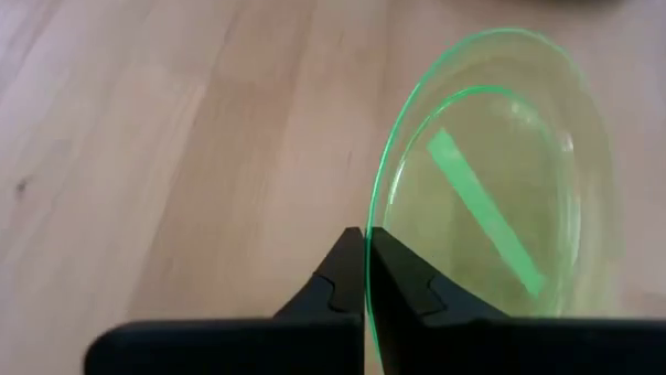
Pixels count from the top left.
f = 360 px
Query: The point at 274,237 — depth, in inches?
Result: roughly 6.6 in
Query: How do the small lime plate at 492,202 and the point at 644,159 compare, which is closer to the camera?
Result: the small lime plate at 492,202
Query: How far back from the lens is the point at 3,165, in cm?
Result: roughly 15.9 cm
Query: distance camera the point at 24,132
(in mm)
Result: roughly 166 mm
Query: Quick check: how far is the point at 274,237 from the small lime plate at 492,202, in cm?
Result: roughly 11.5 cm
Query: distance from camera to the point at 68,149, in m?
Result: roughly 0.166 m
